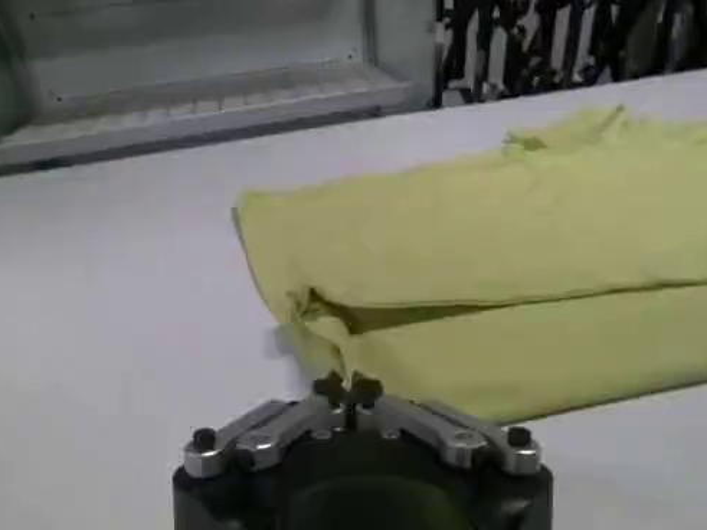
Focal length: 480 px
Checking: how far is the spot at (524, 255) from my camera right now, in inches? 12.6
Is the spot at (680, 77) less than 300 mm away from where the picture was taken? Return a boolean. false
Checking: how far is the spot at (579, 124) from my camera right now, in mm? 519
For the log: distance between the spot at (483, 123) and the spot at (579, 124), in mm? 104
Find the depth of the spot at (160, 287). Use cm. 31.7
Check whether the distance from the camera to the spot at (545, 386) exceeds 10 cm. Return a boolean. true
